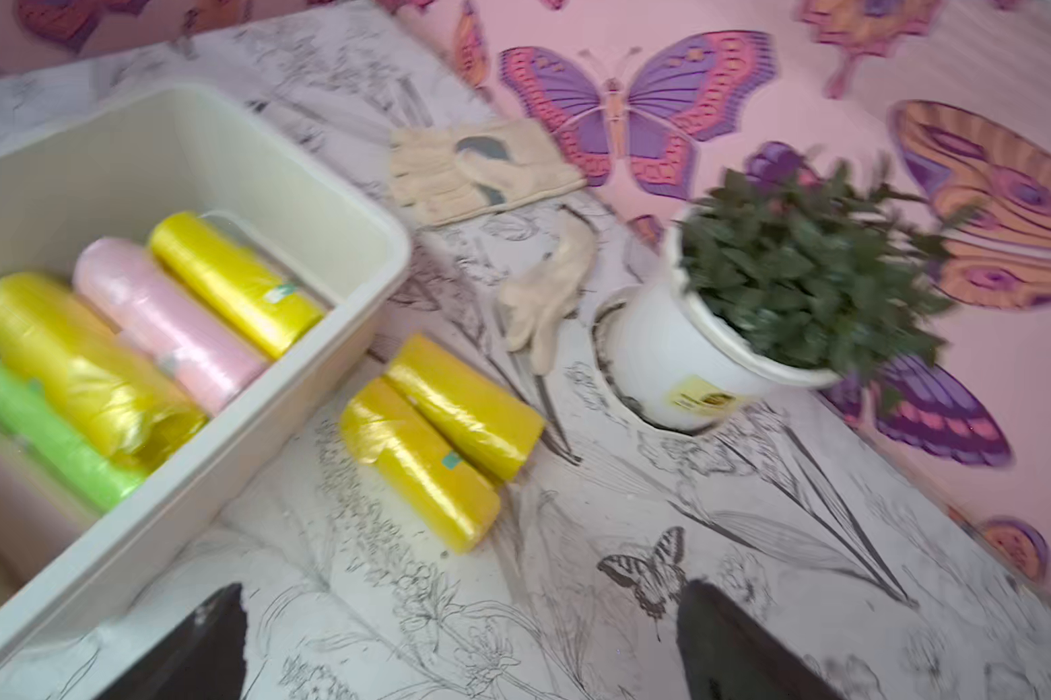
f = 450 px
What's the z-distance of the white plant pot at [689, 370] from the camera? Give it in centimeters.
36.8 cm

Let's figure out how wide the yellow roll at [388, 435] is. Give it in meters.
0.048 m

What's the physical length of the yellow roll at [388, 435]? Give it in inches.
5.1 in

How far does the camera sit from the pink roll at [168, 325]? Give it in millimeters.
290 mm

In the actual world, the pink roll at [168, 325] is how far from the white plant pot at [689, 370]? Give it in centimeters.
38.0 cm

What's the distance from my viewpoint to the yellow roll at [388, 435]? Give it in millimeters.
329 mm

